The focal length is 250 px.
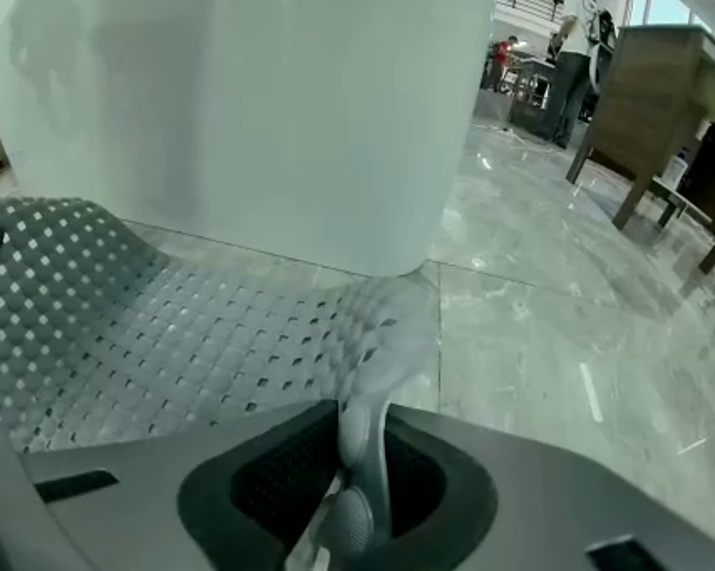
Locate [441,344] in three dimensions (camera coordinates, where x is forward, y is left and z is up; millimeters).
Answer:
(281, -96, -68)

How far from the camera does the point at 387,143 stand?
23.4 cm

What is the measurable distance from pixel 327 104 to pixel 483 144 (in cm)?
119.6

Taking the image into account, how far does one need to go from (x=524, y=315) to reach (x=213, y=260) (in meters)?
0.461

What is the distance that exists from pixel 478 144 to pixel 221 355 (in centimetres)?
132.8

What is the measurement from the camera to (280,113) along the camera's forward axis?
228mm

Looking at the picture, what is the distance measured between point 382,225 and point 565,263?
1.336 feet

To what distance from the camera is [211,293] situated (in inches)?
10.66

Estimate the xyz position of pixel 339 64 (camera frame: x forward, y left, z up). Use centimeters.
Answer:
(18.6, 1.5, 20.5)

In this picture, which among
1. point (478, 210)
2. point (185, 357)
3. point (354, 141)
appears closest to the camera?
point (185, 357)

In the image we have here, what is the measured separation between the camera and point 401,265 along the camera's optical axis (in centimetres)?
34.3

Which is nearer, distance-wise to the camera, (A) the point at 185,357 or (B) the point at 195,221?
(A) the point at 185,357

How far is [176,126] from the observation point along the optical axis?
0.253m

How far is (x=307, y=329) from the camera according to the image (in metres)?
0.223

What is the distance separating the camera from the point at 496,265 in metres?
0.395

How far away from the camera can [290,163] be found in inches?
10.55

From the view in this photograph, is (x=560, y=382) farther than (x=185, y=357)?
Yes

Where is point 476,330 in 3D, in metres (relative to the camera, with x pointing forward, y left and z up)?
(0.298, -0.148, -0.057)

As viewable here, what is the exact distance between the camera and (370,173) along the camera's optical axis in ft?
0.853

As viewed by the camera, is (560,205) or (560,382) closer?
(560,382)

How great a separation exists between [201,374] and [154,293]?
0.531 feet

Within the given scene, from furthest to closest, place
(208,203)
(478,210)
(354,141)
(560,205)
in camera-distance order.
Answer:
(560,205)
(478,210)
(208,203)
(354,141)

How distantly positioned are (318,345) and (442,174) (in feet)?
0.740
